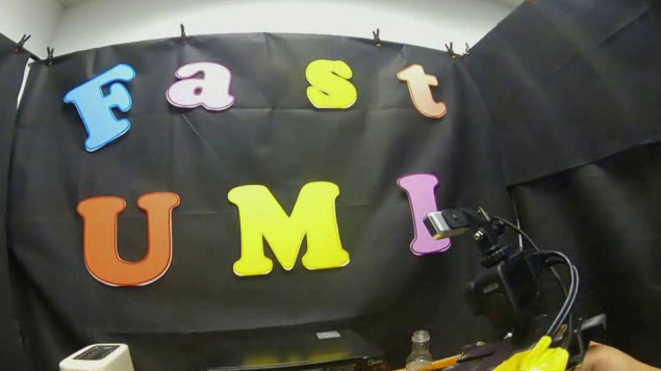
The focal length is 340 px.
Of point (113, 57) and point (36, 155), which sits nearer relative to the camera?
point (36, 155)

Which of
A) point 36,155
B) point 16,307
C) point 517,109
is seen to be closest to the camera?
point 16,307

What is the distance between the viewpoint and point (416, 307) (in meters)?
0.908

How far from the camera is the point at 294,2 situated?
1398 mm

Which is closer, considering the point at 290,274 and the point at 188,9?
the point at 290,274

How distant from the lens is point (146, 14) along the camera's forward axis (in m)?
1.198

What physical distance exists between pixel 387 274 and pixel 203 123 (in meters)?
0.747

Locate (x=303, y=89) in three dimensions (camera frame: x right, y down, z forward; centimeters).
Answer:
(-7.8, -37.5, 110.2)

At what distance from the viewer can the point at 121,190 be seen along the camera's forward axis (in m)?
0.791

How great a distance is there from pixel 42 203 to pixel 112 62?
1.990 ft

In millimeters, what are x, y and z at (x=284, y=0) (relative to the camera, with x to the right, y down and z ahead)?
(-151, -1044, 1392)

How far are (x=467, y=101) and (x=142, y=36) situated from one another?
134.2 centimetres

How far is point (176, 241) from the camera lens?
0.789 metres

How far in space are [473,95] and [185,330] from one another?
142.4 centimetres

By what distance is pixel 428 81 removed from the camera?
4.152ft

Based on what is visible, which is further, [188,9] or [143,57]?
[188,9]

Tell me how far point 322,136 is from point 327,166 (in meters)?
0.119

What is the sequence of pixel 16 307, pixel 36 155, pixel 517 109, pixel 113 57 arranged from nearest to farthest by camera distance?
pixel 16 307 < pixel 36 155 < pixel 113 57 < pixel 517 109

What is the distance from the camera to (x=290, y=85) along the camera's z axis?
1093 millimetres

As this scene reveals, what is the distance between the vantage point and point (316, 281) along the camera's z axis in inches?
33.59

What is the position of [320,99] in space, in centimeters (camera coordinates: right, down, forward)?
(-2.4, -33.7, 111.1)

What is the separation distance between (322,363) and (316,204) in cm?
55.6

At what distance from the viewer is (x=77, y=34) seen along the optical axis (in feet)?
3.482
